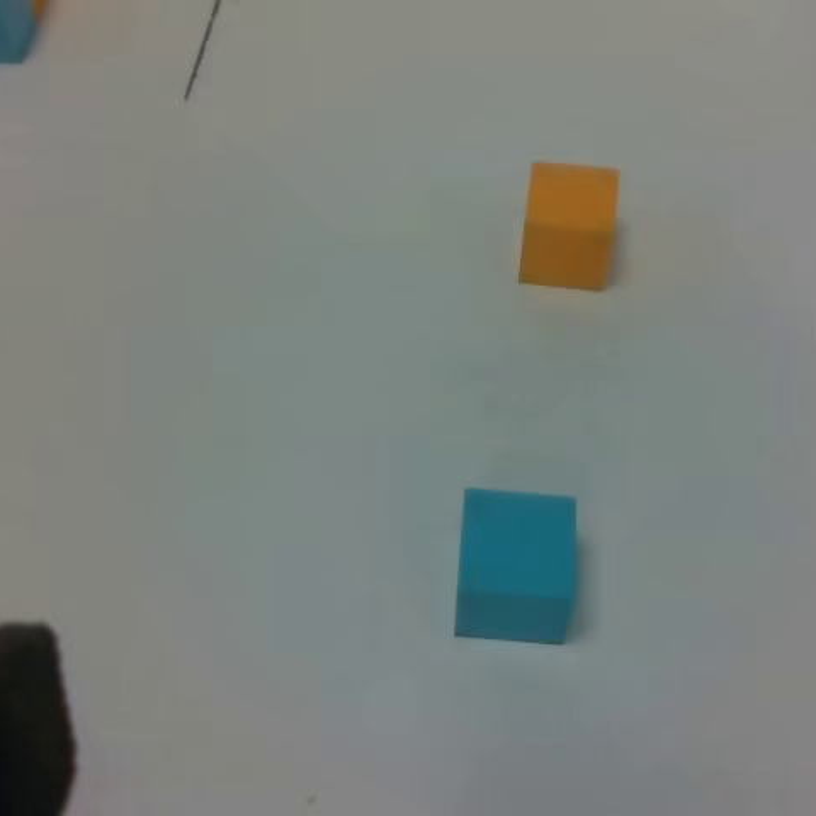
Q1. Of the two, the blue cube at (x=517, y=565) and the orange cube at (x=570, y=226), which is closest to the camera? Format: JSON
A1. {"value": "blue cube"}

Q2. Need to know how long the orange cube at (x=570, y=226) is before moving on. Use cm. Format: JSON
A2. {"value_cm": 5.6}

Q3. width of the orange cube at (x=570, y=226) (cm)? Format: JSON
A3. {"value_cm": 4.0}

